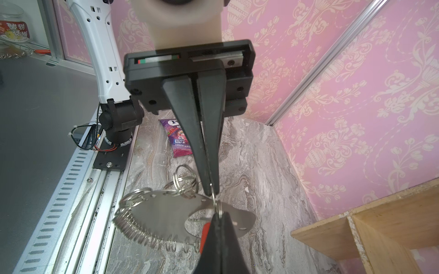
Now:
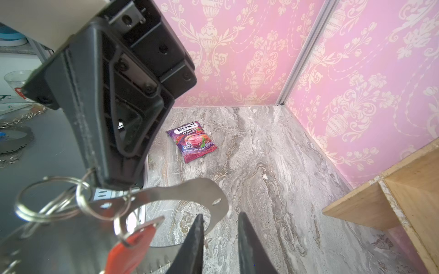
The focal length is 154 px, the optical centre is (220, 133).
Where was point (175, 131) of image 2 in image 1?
[169, 122]
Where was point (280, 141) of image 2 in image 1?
[265, 159]
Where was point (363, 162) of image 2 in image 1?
[331, 196]
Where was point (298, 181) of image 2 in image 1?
[274, 200]
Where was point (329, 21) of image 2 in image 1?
[329, 66]
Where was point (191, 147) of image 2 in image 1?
[183, 143]
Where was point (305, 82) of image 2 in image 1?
[296, 112]
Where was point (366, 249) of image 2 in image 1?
out of view
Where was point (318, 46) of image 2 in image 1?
[315, 85]
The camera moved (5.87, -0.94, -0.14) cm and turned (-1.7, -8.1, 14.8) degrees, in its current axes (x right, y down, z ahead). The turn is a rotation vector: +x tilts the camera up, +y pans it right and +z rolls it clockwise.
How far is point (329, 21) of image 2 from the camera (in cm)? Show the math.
Same point in image 1: (329, 66)
Lens distortion: small, but non-square pixels can throw off triangulation
Depth by eye ≈ 65.3 cm
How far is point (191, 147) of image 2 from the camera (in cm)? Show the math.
Same point in image 1: (183, 143)
Lens distortion: small
Corrected for the turn = (183, 143) rotated by (1.7, 8.1, -14.8) degrees = (208, 144)
Shift in x = 208 - 191 = 17 px
Pixels from centre = 208 - 220 = -12 px
Depth = (focal length · move right - pixels from centre · move ahead) / shift = (154 · 5.87 - (-12) · (-0.14)) / 17 = (903.98 - 1.68) / 17 = 902.3 / 17 = 53.1 cm
